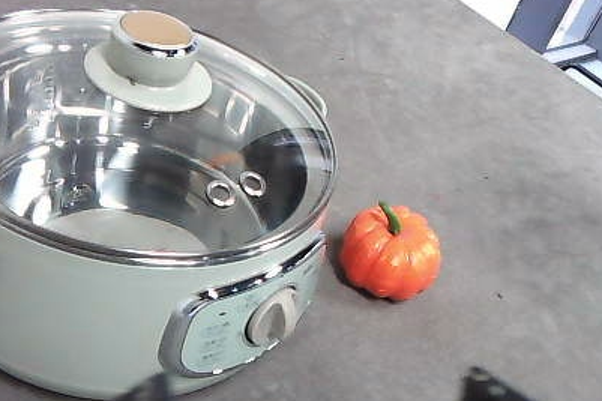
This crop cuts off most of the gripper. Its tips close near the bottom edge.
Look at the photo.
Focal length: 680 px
how far forward along the tool axis is the green stem seen at (392,217) relative to the finger tips
Report lengths in centimetres. Number only.
Answer:
39.9
Estimate the distance between the fingertips and the pumpkin seen at (389,250). Report lengths in centimetres. Number only.
Answer:
39.8
Looking at the image, how far left or right of the fingertips is the lid seen at (116,134)? Report lengths in centimetres. Number only. Use signs: + is left.
Answer:
14.3
Distance from the jaw tips to the pot seen at (119,177) along the approach axis? Report lengths in centimetres. Number only.
Answer:
38.3
Sideways move to line up with the pot seen at (119,177), please. Report lengths in centimetres. Number only. Count left as positive.
Answer:
14.9
Which side of the fingers is the green stem seen at (392,217) on, and how far over? Report lengths in centimetres. Number only. Positive means left.
Answer:
-5.8
